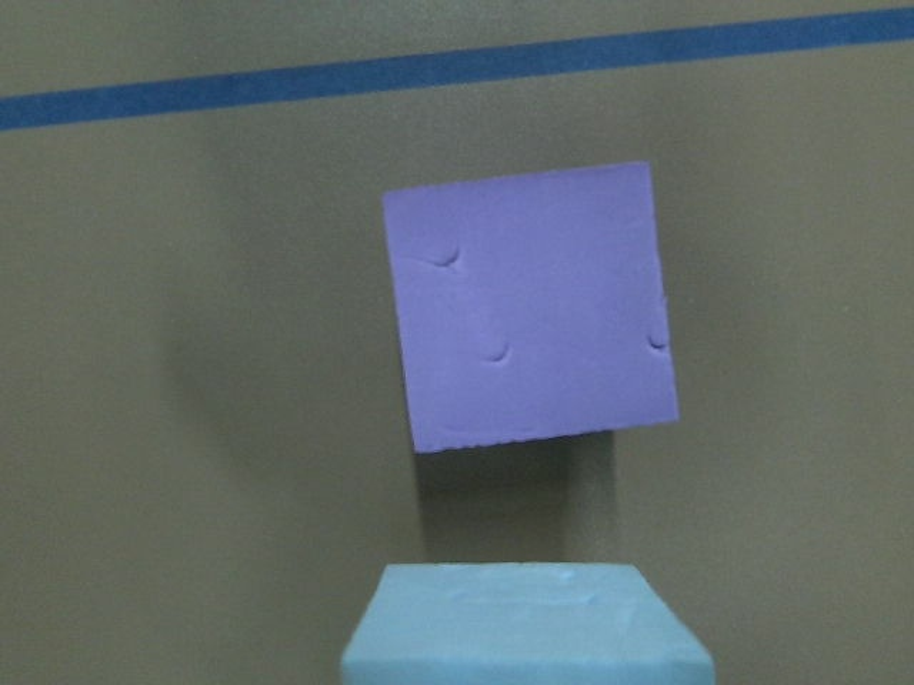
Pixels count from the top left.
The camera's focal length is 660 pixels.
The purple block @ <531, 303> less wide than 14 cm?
Yep
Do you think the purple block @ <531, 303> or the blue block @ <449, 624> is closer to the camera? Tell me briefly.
It's the blue block.
